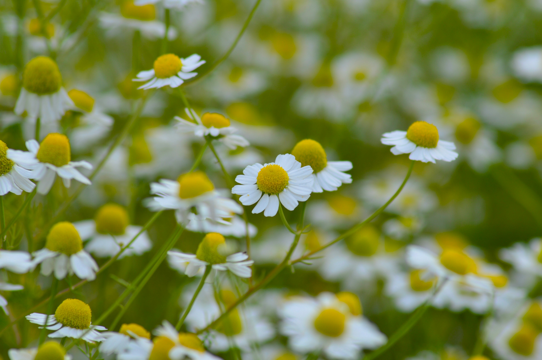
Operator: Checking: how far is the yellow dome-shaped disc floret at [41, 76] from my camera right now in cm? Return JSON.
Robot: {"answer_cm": 15.3}
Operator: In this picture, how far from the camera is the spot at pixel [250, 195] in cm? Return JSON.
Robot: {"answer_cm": 14.1}
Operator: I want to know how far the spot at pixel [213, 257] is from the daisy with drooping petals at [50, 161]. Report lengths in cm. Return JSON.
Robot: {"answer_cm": 3.6}
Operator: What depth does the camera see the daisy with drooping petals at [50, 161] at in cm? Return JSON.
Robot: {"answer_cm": 13.4}
